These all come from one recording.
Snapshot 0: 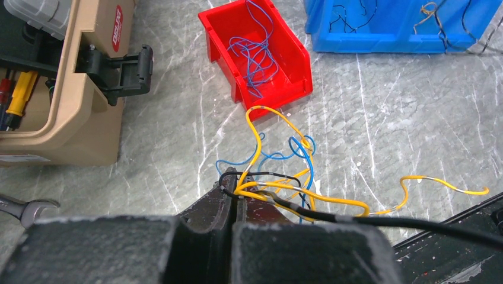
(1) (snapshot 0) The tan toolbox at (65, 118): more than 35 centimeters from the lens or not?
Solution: Nope.
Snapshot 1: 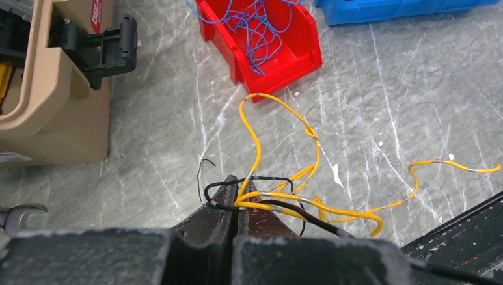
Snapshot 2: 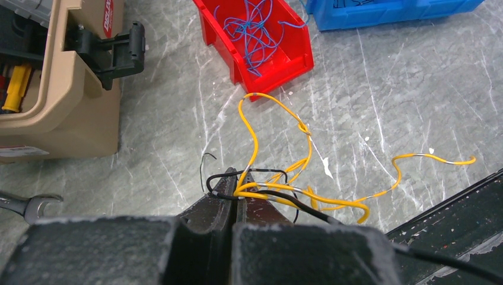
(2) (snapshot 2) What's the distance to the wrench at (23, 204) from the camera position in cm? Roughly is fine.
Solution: In camera coordinates, the wrench at (23, 204) has a depth of 34 centimeters.
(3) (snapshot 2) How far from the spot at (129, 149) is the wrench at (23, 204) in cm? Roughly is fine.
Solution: The distance from the wrench at (23, 204) to the spot at (129, 149) is 15 centimeters.
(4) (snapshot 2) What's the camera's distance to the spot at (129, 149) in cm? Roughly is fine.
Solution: Looking through the camera, the spot at (129, 149) is about 38 centimeters away.
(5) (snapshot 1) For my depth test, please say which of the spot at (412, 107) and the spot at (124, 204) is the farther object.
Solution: Ranking the spot at (412, 107) and the spot at (124, 204) by depth, the farther comes out as the spot at (412, 107).
